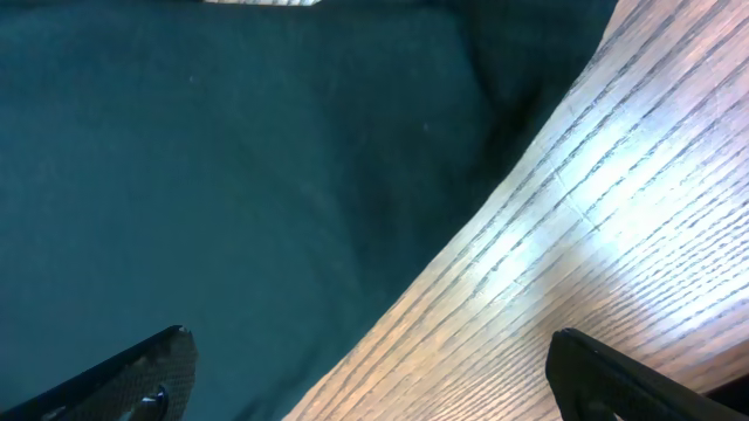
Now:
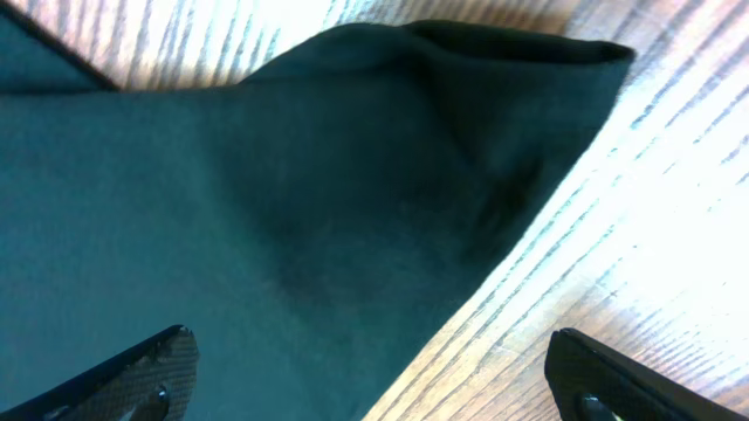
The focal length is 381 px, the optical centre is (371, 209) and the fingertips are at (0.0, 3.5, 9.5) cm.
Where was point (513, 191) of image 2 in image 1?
[516, 113]
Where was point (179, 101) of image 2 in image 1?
[264, 13]
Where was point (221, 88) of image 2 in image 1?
[296, 6]
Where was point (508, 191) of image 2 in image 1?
[513, 113]
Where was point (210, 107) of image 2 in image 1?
[284, 21]
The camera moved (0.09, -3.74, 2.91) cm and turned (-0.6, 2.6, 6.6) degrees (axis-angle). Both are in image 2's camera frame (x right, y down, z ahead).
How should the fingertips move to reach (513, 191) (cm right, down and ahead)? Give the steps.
Match in image 1: (516, 113)
Lens distortion: small
With the camera's turn undone = (516, 113) rotated by (0.6, -2.6, -6.6) degrees = (485, 95)
Parallax in y = 95 - 191 = -96 px
Pixels from centre = 95 - 209 = -114 px
Depth = (focal length * move down - pixels from centre * move ahead) / parallax = (381 * (-3.74) - (-114) * 2.91) / (-96) = (-1424.94 - (-331.74)) / (-96) = -1093.2 / (-96) = 11.4 cm
Right of the camera = (x - centre x) * depth / focal length = (513 - 371) * 11.4 / 381 = 4.2 cm
Down from the camera = (y - centre y) * depth / focal length = (191 - 209) * 11.4 / 381 = -0.5 cm
From the fingertips = (right, down, depth) - fingertips = (4.2, -0.5, 11.4) - (0.0, 3.5, 9.5) = (4.2, -4.0, 1.9) cm
Between the fingers? no
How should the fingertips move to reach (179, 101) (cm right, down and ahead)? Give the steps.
Match in image 1: (264, 13)
Lens distortion: small
With the camera's turn undone = (264, 13) rotated by (0.6, -2.6, -6.6) degrees = (222, 20)
Parallax in y = 20 - 101 = -81 px
Pixels from centre = 20 - 209 = -189 px
Depth = (focal length * move down - pixels from centre * move ahead) / parallax = (381 * (-3.74) - (-189) * 2.91) / (-81) = (-1424.94 - (-549.99)) / (-81) = -874.95 / (-81) = 10.8 cm
Right of the camera = (x - centre x) * depth / focal length = (179 - 371) * 10.8 / 381 = -5.4 cm
Down from the camera = (y - centre y) * depth / focal length = (101 - 209) * 10.8 / 381 = -3.1 cm
From the fingertips = (right, down, depth) - fingertips = (-5.4, -3.1, 10.8) - (0.0, 3.5, 9.5) = (-5.4, -6.6, 1.3) cm
Between the fingers? no
